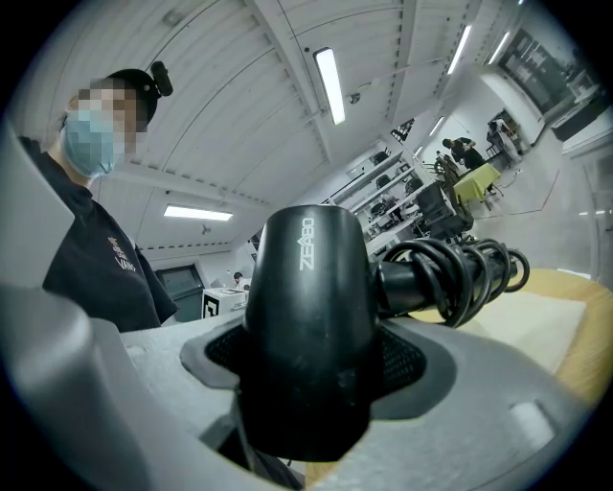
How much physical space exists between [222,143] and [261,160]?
79.2 centimetres

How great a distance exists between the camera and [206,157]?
1597mm

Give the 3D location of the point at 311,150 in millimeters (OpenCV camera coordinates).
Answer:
(61, -1950, 2777)

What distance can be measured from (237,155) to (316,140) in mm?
1590

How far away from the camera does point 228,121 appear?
4.420ft

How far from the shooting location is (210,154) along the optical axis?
160.2 cm

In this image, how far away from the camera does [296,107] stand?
5.521ft

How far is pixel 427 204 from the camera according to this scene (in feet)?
6.087

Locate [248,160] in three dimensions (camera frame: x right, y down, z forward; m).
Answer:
(-1.005, -1.358, 2.133)

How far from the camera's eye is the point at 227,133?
149.4 centimetres

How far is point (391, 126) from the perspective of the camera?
2.815 metres

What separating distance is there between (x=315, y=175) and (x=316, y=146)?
0.902m

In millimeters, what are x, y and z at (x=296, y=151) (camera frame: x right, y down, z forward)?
(-243, -1778, 2559)

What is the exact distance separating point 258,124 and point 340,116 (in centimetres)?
123.4

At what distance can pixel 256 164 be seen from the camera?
2.310 meters

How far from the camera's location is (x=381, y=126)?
2.913m
